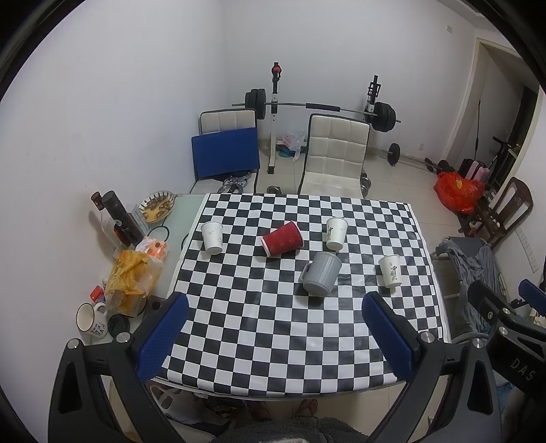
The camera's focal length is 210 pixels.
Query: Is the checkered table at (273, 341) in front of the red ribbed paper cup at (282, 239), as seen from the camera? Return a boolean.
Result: true
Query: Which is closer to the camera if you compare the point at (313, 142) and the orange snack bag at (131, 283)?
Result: the orange snack bag at (131, 283)
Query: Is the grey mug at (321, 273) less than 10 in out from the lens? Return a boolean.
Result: false
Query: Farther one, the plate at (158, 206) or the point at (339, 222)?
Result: the plate at (158, 206)
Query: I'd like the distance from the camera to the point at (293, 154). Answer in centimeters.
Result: 242.1 cm
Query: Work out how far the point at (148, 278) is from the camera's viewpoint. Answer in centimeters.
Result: 50.7 cm
